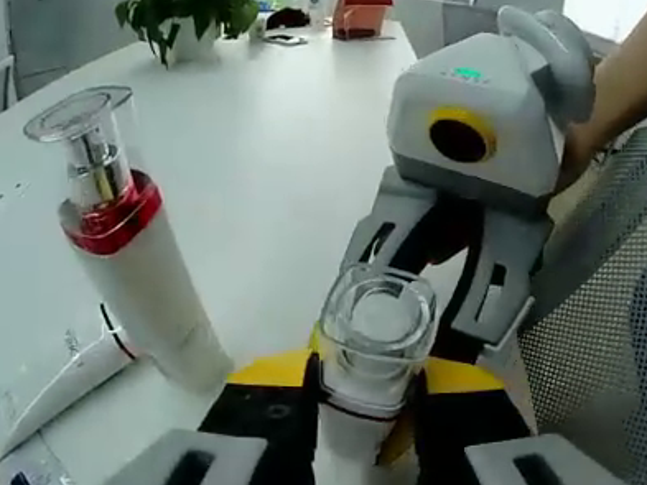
**Measure how far point (76, 227) and point (234, 96) are from each other.
a. 820mm b. 520mm**
b

**Measure how far point (529, 35) and point (390, 370) are from each other.
a. 134mm b. 250mm**
a

**Measure how far point (195, 91) and point (274, 311) are from each other.
a. 1023mm b. 2007mm c. 522mm**
c

